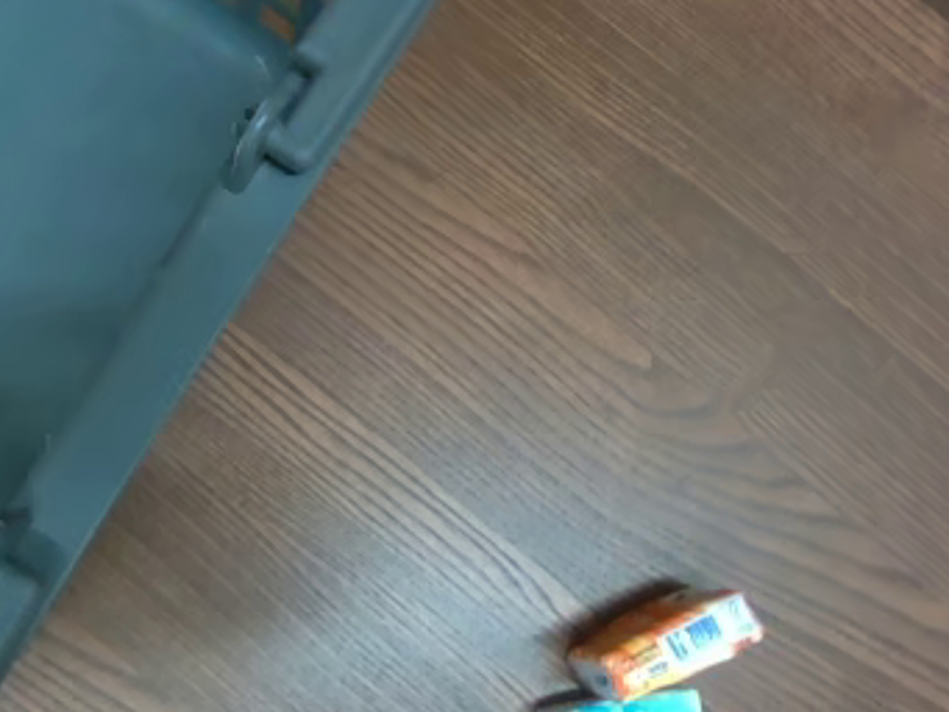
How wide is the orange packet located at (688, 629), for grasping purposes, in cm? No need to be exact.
Around 4 centimetres

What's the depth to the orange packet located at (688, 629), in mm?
Around 407 millimetres

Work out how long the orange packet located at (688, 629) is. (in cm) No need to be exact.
Around 8 centimetres

